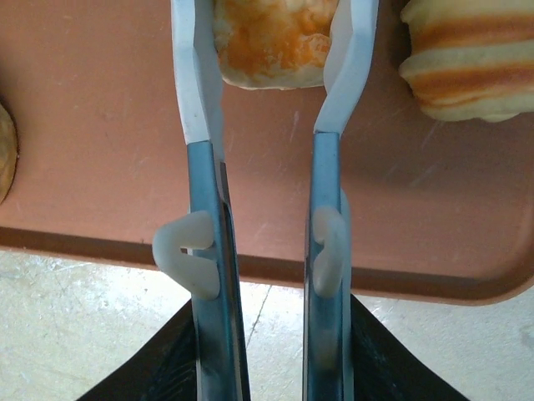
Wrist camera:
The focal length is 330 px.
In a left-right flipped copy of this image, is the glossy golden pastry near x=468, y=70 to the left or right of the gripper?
Left
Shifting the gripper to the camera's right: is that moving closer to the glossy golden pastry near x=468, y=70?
Yes
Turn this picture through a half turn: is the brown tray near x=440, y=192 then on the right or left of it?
Left
